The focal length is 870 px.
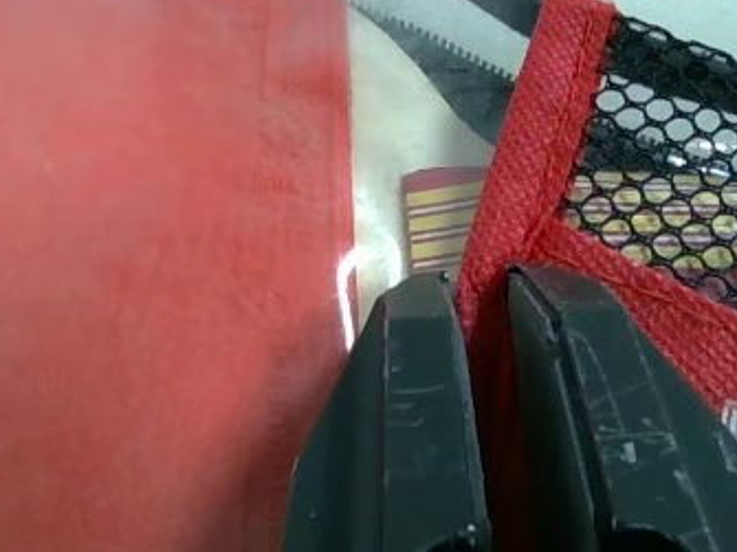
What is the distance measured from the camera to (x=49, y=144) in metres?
0.106

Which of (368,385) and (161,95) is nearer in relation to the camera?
(368,385)

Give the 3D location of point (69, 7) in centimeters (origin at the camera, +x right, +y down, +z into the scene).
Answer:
(-4.3, -3.9, 12.3)

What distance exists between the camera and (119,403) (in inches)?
3.51

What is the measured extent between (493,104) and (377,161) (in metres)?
0.024

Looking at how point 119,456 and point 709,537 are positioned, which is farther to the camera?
point 119,456

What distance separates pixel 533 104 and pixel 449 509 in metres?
0.067

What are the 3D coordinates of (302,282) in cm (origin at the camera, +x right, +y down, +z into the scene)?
(-0.8, 0.1, 10.1)

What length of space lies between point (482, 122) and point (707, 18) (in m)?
0.088

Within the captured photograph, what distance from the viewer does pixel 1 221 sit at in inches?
3.91

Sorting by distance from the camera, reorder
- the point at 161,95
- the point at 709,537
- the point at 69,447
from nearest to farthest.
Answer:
the point at 709,537, the point at 69,447, the point at 161,95

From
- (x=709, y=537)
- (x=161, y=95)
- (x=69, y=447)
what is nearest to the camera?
(x=709, y=537)

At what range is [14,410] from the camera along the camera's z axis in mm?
88

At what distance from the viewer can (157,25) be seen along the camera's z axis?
0.404 feet

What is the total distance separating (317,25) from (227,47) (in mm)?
16

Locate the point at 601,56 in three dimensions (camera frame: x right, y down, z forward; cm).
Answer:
(3.2, -3.1, 11.8)

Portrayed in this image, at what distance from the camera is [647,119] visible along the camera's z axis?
11.6 cm

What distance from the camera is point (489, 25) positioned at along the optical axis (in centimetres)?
13.6

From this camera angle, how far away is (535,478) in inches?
3.25

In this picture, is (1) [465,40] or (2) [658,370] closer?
(2) [658,370]

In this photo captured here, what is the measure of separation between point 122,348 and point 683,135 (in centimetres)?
7.8

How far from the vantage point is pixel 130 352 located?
9.2cm
